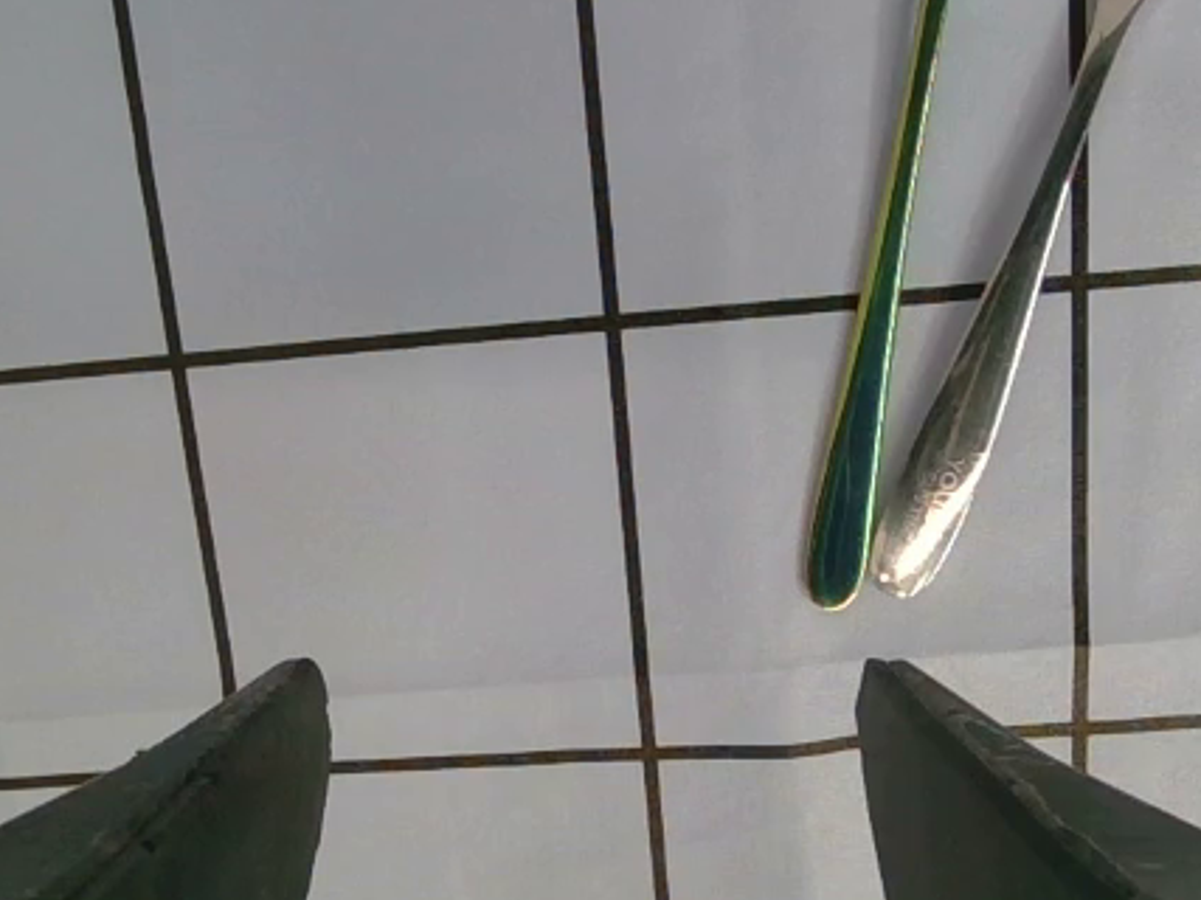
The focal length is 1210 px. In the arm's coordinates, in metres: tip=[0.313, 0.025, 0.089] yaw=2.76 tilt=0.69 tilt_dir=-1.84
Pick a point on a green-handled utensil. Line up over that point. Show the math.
Green-handled utensil: pixel (850, 454)
Spot straight below the gripper: (637, 552)
Error right in the image: about 0.040 m
Error up in the image: about 0.019 m
Image right, in the arm's axes = (cos(yaw), sin(yaw)) = (cos(2.76), sin(2.76)) = (-0.928, 0.372)
Image up, in the arm's axes = (-sin(yaw), cos(yaw)) = (-0.372, -0.928)
Move = error right * image right + error up * image up = 0.040 * (-0.928, 0.372) + 0.019 * (-0.372, -0.928) = (-0.044, -0.003) m
Goal = tip + move = (0.313, 0.025) + (-0.044, -0.003) = (0.269, 0.022) m
Length of the move = sqrt((-0.044)^2 + (-0.003)^2) = 0.044 m
Lined up already (within 0.02 m)? 0.044 >= 0.02, so no
